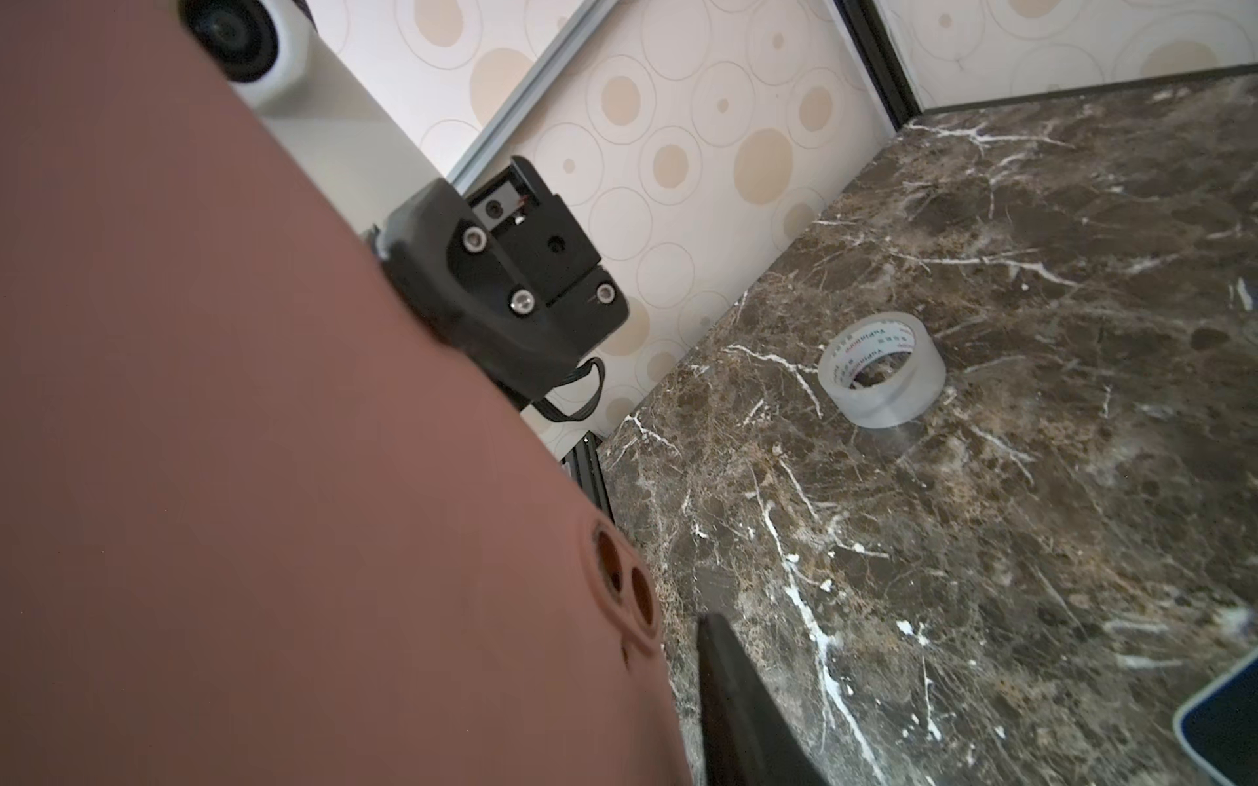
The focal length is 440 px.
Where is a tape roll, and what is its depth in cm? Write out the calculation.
Position in the image: (884, 405)
Endpoints: (854, 325), (911, 419)
Size in the image = sqrt((911 - 854)**2 + (419 - 325)**2) = 110 px
Physical size ~ 10.2 cm
Distance from the camera = focal length * physical size / size in the image = 440 * 10.2 / 110 = 40.8 cm
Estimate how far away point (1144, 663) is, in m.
0.229
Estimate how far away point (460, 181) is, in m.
0.616
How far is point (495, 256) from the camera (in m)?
0.135
